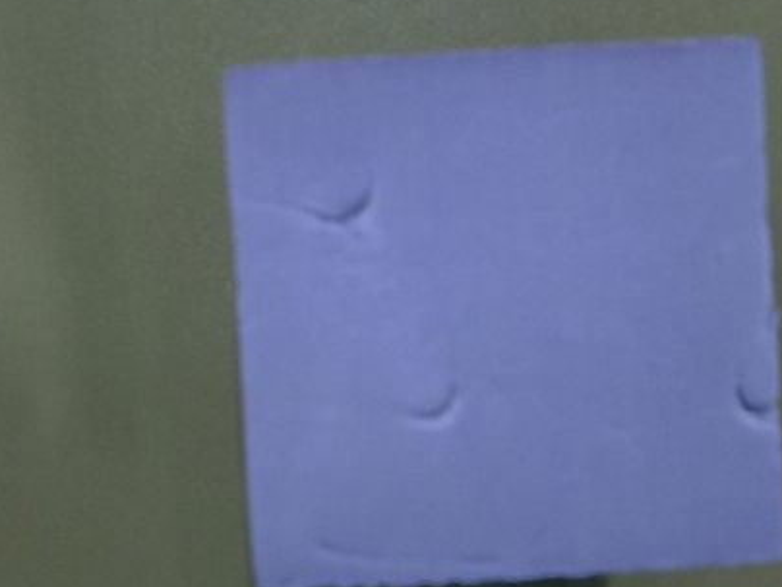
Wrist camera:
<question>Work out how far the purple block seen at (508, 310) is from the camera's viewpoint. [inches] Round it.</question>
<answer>4 in.</answer>
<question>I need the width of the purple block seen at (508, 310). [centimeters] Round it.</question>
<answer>I'd put it at 6 cm.</answer>
